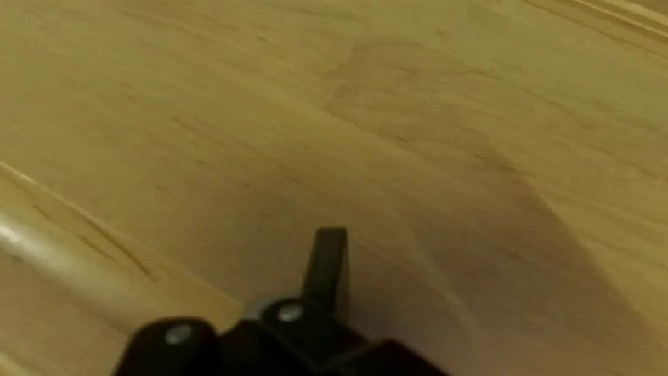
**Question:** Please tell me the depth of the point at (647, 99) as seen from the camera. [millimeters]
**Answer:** approximately 407 mm

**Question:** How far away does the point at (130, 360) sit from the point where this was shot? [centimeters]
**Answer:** approximately 10.4 cm

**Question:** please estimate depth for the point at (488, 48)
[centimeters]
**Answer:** approximately 42.8 cm

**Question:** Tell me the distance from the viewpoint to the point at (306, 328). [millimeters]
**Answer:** approximately 111 mm

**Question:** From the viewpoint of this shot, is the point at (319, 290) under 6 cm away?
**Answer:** no

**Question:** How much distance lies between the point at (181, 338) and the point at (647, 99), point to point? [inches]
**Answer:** approximately 15.5 in

